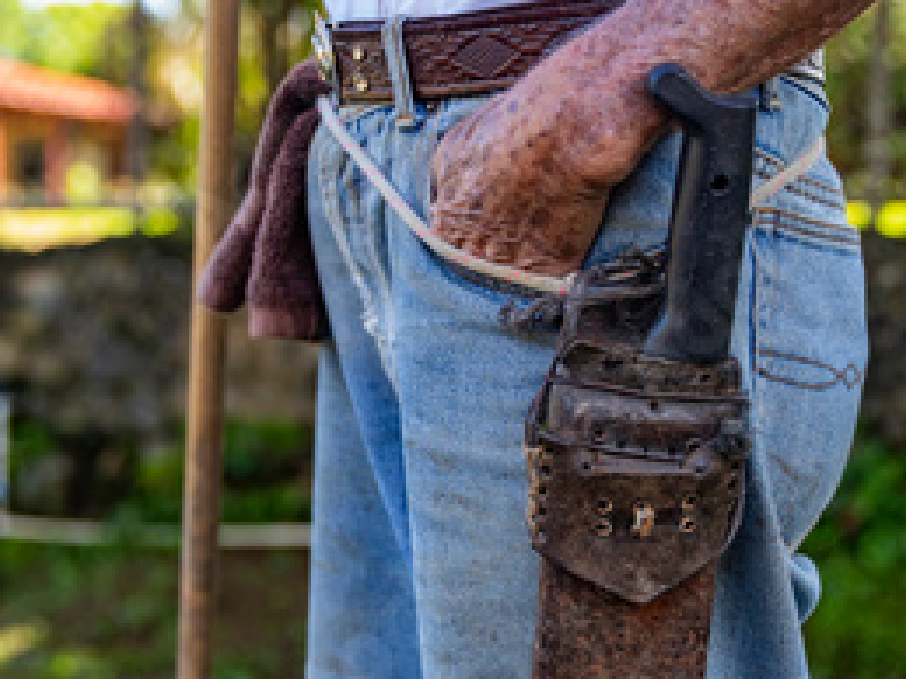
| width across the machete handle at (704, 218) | 0.032 m |
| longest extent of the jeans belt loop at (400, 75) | 0.054 m |
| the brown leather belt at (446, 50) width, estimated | 0.035 m |
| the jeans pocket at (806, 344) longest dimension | 0.185 m |
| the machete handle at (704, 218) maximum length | 0.117 m |
